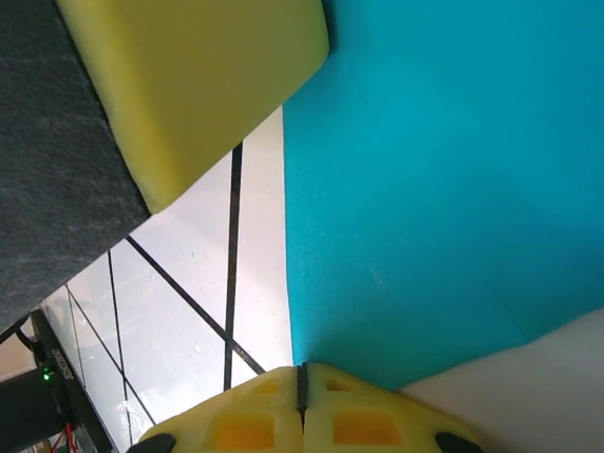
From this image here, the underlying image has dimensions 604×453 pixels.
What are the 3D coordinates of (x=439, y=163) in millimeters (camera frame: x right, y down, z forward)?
(20, -9, 61)

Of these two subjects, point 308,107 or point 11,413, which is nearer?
point 308,107

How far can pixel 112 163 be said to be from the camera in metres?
0.049

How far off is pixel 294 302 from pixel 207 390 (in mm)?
71

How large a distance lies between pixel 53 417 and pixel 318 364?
14.29 inches

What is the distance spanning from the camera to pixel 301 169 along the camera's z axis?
0.082 meters

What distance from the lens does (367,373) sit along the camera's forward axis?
0.082 metres

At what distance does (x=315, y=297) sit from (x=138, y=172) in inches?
1.92

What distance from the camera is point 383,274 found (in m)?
0.073

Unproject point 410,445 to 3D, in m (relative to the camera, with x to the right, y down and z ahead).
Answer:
(0.016, 0.032, 0.060)

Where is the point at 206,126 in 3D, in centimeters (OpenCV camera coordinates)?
(-1.2, -1.3, 5.3)

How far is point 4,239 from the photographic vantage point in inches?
1.96

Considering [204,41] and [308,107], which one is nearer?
[204,41]

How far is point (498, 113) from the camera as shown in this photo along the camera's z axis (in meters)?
0.053

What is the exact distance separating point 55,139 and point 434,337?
0.061 m

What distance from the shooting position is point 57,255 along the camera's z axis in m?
0.052

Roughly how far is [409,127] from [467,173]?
11 mm

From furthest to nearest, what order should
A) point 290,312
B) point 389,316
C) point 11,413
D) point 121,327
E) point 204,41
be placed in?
point 11,413, point 121,327, point 290,312, point 389,316, point 204,41

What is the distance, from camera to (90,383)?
0.317 metres

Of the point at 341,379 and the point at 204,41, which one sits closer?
the point at 204,41

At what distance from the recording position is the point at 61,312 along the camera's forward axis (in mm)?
341

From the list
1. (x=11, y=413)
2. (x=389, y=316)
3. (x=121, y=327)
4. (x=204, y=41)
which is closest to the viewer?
(x=204, y=41)

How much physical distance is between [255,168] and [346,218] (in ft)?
0.093
